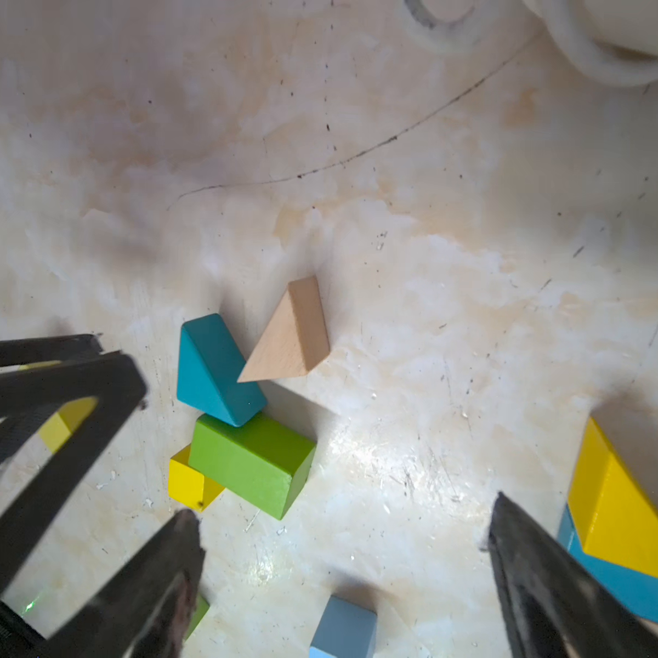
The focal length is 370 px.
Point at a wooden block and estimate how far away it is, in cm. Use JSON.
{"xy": [290, 350], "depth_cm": 17.0}
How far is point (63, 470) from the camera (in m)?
0.110
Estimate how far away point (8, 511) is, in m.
0.102
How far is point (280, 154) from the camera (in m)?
0.186
